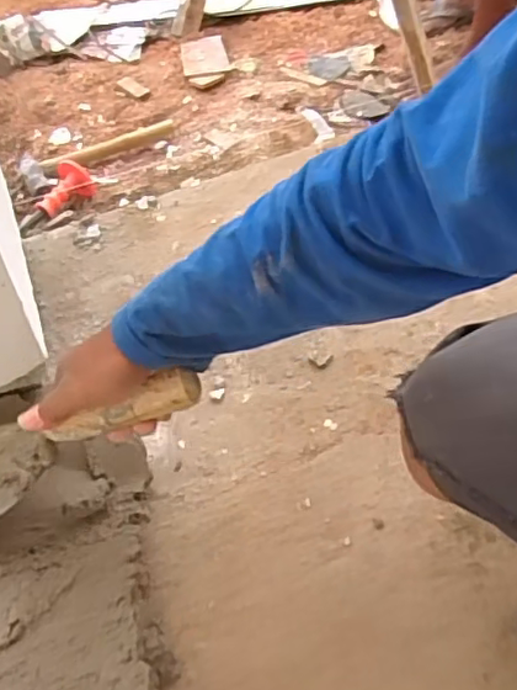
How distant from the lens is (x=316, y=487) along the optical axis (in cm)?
67.7

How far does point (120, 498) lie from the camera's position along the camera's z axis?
0.639 m

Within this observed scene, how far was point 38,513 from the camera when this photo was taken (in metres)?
0.625

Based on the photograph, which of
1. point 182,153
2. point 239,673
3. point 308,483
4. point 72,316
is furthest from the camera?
point 182,153

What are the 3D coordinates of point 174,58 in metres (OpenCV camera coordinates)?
(-0.226, -0.762, 1.688)

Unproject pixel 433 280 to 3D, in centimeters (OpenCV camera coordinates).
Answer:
(10.3, -4.2, 41.0)

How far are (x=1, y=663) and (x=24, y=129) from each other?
1213 mm

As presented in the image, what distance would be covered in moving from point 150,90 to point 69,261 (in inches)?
32.80

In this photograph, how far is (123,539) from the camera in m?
0.610

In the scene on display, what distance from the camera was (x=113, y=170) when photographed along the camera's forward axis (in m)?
1.320

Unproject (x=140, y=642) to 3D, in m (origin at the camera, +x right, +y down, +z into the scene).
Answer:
(-0.090, 0.213, 0.564)

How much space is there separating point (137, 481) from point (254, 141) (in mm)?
852

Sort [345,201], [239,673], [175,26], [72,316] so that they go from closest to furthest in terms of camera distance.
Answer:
[345,201] < [239,673] < [72,316] < [175,26]

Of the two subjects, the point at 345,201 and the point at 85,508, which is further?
the point at 85,508

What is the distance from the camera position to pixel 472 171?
29.1 centimetres

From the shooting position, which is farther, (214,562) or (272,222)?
(214,562)

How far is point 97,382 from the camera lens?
1.628 ft

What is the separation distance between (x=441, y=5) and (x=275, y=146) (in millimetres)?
694

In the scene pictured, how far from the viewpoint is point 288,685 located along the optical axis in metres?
0.584

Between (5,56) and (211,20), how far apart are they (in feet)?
1.922

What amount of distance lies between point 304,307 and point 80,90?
1.362 m

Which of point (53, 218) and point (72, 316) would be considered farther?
point (53, 218)

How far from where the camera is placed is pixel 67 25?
5.696 ft
